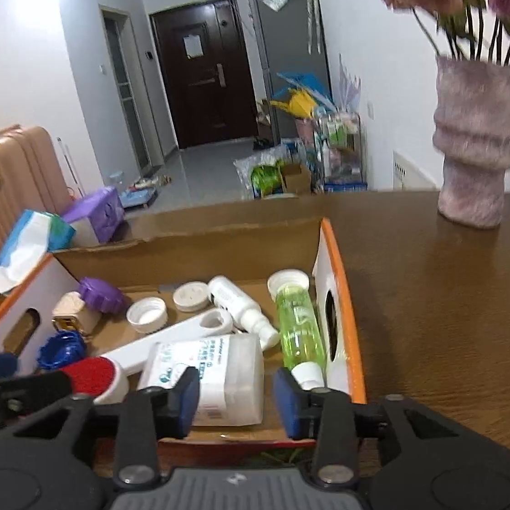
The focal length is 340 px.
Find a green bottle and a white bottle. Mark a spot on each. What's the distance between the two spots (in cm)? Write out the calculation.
Green bottle: pixel (303, 351), depth ≈ 24.2 cm
White bottle: pixel (227, 296), depth ≈ 31.1 cm
Difference in the image plane ≈ 7.0 cm
Depth difference = 31.1 − 24.2 = 6.9 cm
Distance = √(difference in the image plane² + depth difference²) = √(7.0² + 6.9²) = 9.8 cm
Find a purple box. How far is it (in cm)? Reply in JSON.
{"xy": [96, 213], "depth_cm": 49.4}
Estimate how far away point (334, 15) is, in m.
1.61
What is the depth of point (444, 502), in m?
0.04
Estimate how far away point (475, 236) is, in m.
0.38
